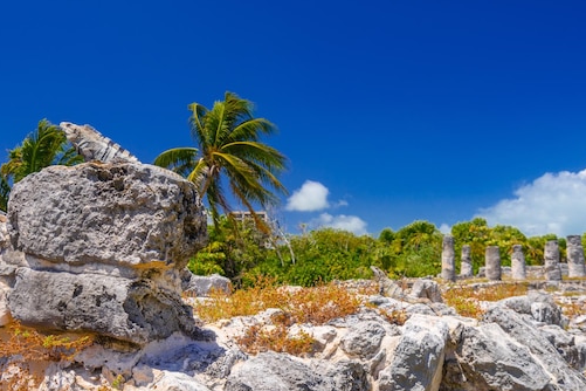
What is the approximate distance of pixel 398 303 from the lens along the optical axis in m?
5.26

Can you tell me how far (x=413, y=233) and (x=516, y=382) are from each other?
42099 mm

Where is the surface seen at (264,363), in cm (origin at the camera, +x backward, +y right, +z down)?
(-310, -18, 104)

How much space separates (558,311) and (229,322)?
544 centimetres

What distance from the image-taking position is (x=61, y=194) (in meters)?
3.09

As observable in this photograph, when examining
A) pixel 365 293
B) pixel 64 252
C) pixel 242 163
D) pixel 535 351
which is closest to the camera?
pixel 64 252

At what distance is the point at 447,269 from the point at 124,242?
25.5 metres

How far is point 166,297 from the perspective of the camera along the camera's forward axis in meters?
3.30

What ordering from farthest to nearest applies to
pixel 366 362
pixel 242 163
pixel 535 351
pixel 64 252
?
pixel 242 163 > pixel 535 351 > pixel 366 362 > pixel 64 252

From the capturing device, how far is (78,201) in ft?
10.1

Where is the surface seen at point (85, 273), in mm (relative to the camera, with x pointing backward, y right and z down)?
(-3038, -1279, 480)

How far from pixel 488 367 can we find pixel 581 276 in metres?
23.9

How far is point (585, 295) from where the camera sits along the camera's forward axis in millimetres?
18353

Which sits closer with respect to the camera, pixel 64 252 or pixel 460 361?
pixel 64 252

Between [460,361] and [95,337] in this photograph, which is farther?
[460,361]

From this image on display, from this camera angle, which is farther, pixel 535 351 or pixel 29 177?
pixel 535 351

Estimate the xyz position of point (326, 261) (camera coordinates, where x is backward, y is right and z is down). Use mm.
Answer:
(-18848, 1253, 2469)

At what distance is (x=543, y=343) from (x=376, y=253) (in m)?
19.4

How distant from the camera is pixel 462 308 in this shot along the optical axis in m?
5.68

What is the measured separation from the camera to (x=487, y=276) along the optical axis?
26007mm

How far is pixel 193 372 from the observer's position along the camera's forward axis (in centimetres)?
308

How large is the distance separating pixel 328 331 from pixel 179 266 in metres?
1.35

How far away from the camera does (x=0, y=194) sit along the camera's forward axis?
1554cm
